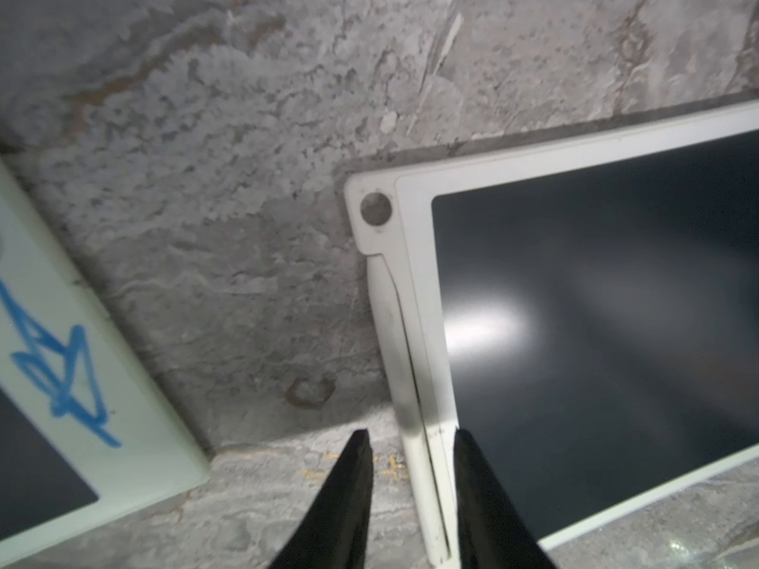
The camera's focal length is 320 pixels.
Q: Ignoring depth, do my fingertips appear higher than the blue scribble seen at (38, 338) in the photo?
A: No.
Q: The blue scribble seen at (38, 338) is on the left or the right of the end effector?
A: In the photo, the blue scribble seen at (38, 338) is found to the left of the gripper.
